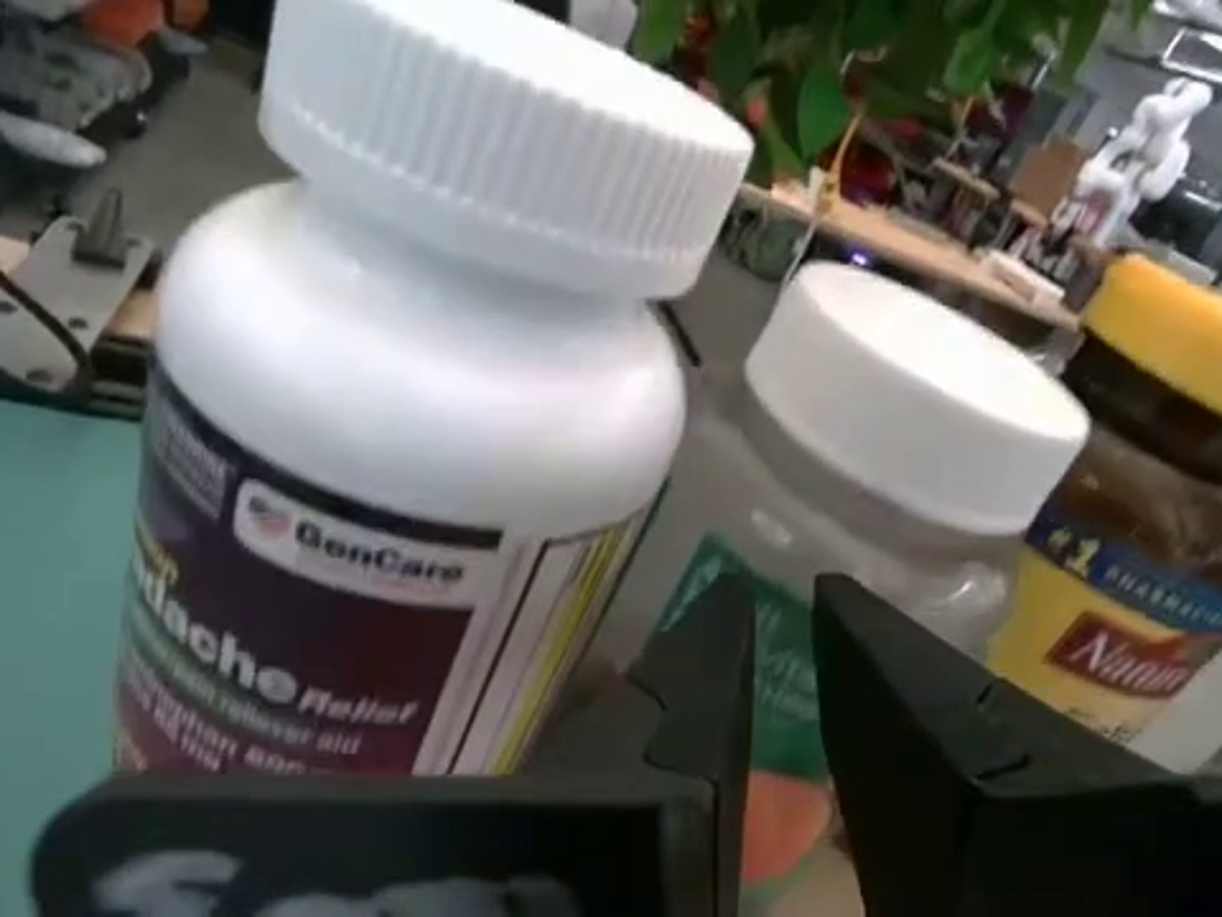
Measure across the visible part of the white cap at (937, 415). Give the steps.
Physical span ≈ 4.6 cm
Edges: (769, 324), (1058, 480)
Apparent span = √((1058 - 769)² + (480 - 324)²) = 328 px
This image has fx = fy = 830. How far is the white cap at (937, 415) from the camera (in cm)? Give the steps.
Distance = focal length · physical span / apparent span = 830 · 4.6 / 328 = 11.6 cm
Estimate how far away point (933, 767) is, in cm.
6.5
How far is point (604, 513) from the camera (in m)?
0.097
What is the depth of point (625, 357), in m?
0.099
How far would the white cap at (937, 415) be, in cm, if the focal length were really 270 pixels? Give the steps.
Distance = focal length · physical span / apparent span = 270 · 4.6 / 328 = 3.8 cm
